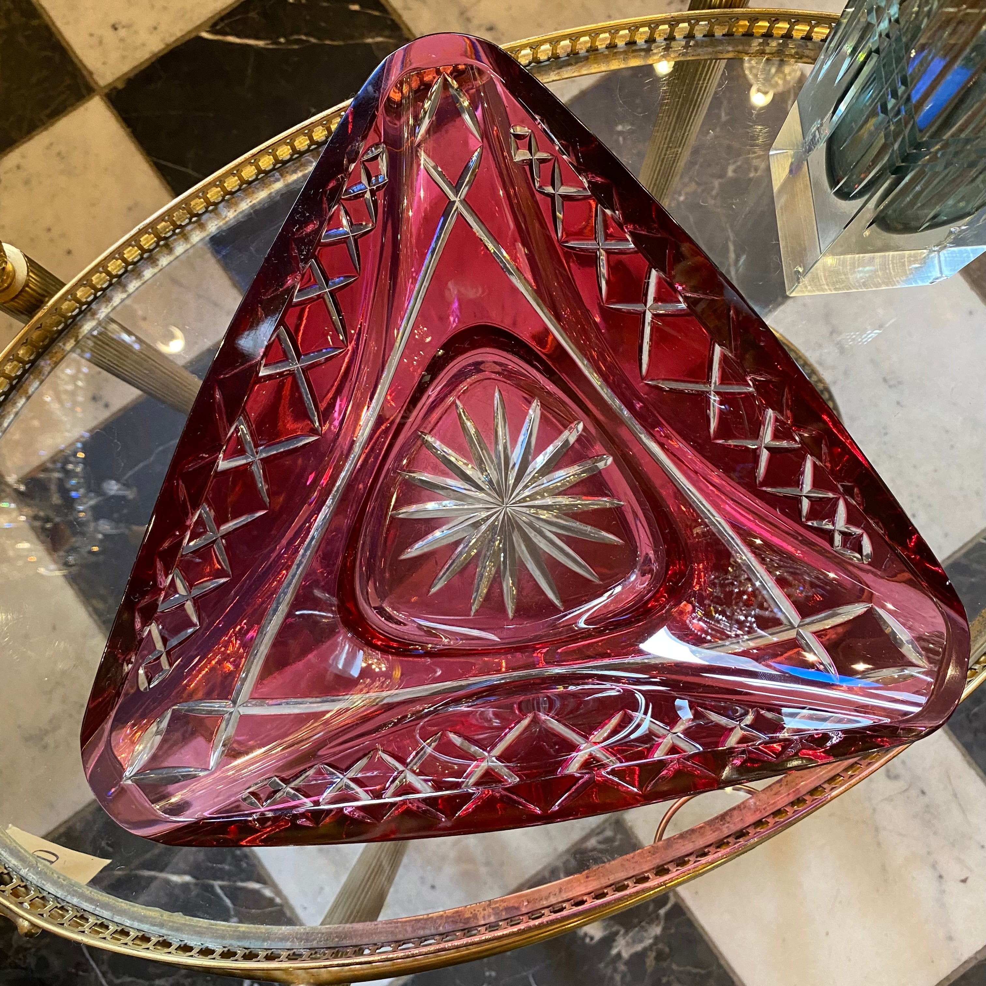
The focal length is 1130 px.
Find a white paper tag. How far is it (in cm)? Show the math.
Location: (59, 856)
Edge pixels: (7, 832), (97, 873)
Apparent size = √((97 − 7)² + (873 − 832)²) = 99 px
Actual size ≈ 4.5 cm
Distance = focal length × actual size ÷ apparent size = 1130 × 4.5 ÷ 99 = 51.4 cm
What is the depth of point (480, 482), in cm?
46.1
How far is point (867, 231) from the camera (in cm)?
49.7
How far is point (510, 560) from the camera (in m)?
0.458
